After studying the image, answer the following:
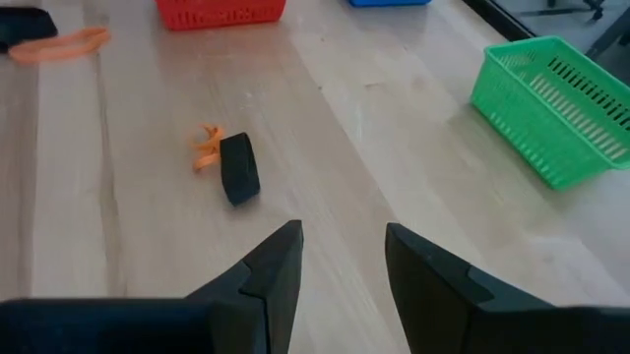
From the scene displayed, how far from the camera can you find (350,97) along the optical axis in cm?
31.8

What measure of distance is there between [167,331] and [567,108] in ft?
1.40

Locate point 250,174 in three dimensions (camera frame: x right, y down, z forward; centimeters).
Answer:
(-4.7, -0.3, 22.7)

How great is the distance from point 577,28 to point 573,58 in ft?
10.77

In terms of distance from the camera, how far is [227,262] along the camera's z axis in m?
0.21

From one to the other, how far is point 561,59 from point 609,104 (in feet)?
0.22

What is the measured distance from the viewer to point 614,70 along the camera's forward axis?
7.480 ft

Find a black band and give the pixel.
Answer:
(238,168)

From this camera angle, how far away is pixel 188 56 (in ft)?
1.03

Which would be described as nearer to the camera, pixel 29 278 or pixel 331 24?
pixel 29 278

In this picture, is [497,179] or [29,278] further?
[497,179]

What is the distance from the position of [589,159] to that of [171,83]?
1.168 feet

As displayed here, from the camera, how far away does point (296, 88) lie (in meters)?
0.31

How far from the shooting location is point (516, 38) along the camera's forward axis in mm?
424

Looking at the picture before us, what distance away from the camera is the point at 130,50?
0.31 metres

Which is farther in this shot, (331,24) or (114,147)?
(331,24)

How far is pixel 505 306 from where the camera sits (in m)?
0.06

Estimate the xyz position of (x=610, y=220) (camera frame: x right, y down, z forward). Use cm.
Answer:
(25.9, 3.7, 27.8)
